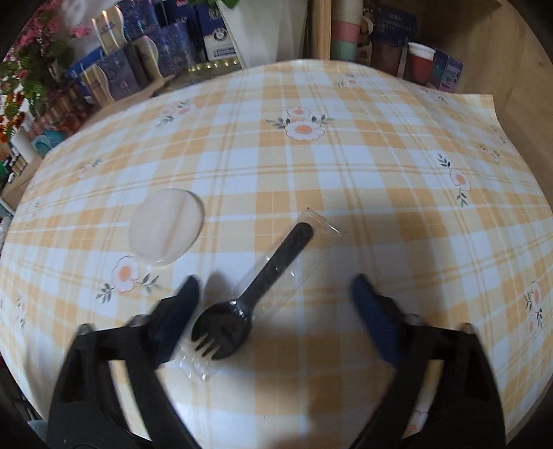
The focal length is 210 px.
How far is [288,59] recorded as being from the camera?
12.55 inches

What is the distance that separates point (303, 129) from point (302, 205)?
97 millimetres

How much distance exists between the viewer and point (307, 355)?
0.100 m

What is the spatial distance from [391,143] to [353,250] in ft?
0.435

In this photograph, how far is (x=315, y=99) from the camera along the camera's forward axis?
23.8cm

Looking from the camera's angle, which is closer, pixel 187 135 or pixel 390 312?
pixel 390 312

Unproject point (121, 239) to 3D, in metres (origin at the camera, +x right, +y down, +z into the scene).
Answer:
(-0.132, 0.015, 0.145)

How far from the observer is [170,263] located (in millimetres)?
133

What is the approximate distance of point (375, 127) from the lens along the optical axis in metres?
0.203

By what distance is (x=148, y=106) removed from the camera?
0.281m

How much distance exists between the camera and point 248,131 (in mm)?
204

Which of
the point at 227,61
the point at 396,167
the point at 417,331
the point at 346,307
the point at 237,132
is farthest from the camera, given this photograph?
the point at 227,61

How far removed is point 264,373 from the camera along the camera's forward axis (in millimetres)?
95

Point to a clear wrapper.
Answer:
(301, 255)

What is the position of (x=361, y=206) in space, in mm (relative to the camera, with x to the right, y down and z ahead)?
(63, -11, 149)

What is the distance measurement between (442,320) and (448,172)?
15.1 cm

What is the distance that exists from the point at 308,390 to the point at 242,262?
0.088 metres

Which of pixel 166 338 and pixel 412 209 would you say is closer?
pixel 166 338
